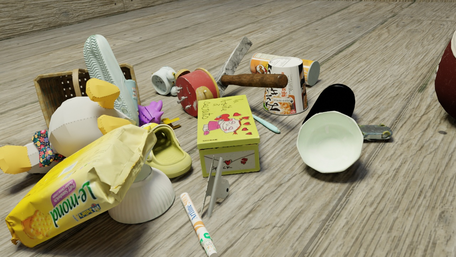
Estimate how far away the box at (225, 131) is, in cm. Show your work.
Edge pixels: (228, 96), (228, 174)
Actual size parallel to the image plane ~ 16.9 cm
Size in pixels = 174 - 96 = 78 px
Focal length ~ 330 px
Distance = focal length * actual size / size in pixels = 330 * 16.9 / 78 = 71.5 cm
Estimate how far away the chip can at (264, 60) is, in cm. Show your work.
Edge pixels: (250, 64), (319, 74)
Actual size parallel to the image plane ~ 22.3 cm
Size in pixels = sqrt((319 - 250)**2 + (74 - 64)**2) = 70 px
Distance = focal length * actual size / size in pixels = 330 * 22.3 / 70 = 105.1 cm
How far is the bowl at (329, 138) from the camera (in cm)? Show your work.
Edge pixels: (296, 141), (363, 141)
Actual size parallel to the image plane ~ 12.7 cm
Size in pixels = 363 - 296 = 67 px
Distance = focal length * actual size / size in pixels = 330 * 12.7 / 67 = 62.6 cm
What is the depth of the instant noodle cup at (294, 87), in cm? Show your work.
Edge pixels: (285, 57), (285, 115)
Actual size parallel to the image plane ~ 15.2 cm
Size in pixels = 115 - 57 = 58 px
Distance = focal length * actual size / size in pixels = 330 * 15.2 / 58 = 86.5 cm
